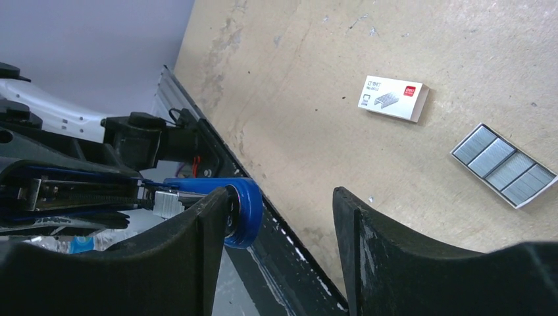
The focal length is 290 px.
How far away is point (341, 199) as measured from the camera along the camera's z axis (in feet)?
0.416

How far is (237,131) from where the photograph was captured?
44.7cm

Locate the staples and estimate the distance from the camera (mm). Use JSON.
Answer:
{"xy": [504, 164], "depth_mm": 189}

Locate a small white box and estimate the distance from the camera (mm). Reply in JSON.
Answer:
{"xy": [393, 97], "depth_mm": 243}

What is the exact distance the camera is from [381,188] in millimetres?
262

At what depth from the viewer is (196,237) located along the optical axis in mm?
92

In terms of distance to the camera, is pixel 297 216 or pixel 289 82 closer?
pixel 297 216

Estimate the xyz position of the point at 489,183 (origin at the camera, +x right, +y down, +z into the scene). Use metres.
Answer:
(0.141, 0.014, 0.195)

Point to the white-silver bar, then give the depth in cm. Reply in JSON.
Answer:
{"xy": [165, 203], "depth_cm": 17.4}

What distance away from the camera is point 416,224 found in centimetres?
23.7

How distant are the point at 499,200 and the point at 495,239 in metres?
0.028

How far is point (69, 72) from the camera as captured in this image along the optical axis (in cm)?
59.6

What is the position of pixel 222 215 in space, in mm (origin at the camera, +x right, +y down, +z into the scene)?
(-27, 23, 127)

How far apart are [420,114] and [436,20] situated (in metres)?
0.079

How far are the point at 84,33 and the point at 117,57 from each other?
0.234 ft

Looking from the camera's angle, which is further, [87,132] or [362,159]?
[87,132]

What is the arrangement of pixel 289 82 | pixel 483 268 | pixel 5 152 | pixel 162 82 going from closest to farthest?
pixel 483 268, pixel 5 152, pixel 289 82, pixel 162 82

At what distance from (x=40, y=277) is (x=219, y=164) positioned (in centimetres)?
43.0

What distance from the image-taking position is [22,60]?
0.547 m

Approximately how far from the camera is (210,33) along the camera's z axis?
0.541 m
